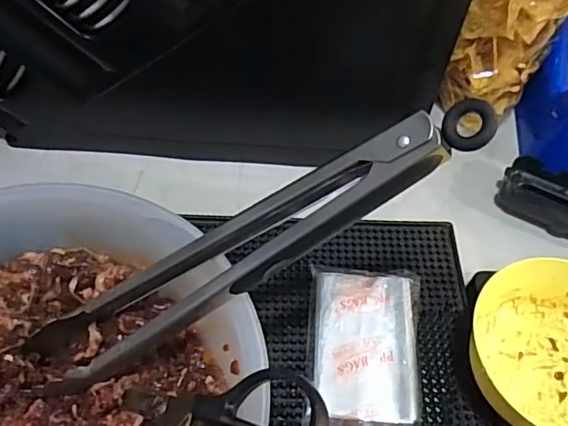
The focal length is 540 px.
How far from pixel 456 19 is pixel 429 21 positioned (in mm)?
17

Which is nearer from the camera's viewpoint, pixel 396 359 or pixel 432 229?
pixel 396 359

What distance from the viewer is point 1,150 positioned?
0.467 metres

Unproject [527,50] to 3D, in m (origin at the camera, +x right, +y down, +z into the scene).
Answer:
(0.203, -0.136, 0.443)

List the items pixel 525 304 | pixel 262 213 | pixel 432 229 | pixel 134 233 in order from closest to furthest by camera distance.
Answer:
pixel 262 213 < pixel 134 233 < pixel 525 304 < pixel 432 229

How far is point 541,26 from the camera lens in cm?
42.8

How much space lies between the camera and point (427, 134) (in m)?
0.223

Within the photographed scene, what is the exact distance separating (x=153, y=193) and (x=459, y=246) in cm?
25.6

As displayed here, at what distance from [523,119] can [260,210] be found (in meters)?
0.347

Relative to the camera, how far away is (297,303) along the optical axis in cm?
40.4

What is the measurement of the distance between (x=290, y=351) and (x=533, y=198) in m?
0.254

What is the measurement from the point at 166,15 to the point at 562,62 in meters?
0.340

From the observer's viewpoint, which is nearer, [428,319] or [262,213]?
[262,213]

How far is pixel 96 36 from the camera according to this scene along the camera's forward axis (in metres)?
0.371

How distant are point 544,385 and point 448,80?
27.4cm

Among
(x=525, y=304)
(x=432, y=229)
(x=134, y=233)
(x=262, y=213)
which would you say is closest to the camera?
(x=262, y=213)

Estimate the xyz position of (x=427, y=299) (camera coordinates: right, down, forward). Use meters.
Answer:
(0.110, 0.066, 0.409)

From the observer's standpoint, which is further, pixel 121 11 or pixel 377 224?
pixel 377 224

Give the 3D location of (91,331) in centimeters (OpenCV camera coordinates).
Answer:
(-11.9, 7.3, 33.6)

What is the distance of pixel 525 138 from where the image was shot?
19.67 inches

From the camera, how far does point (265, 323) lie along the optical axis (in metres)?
0.393

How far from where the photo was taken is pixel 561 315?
0.380m

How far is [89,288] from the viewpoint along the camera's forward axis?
1.121 ft
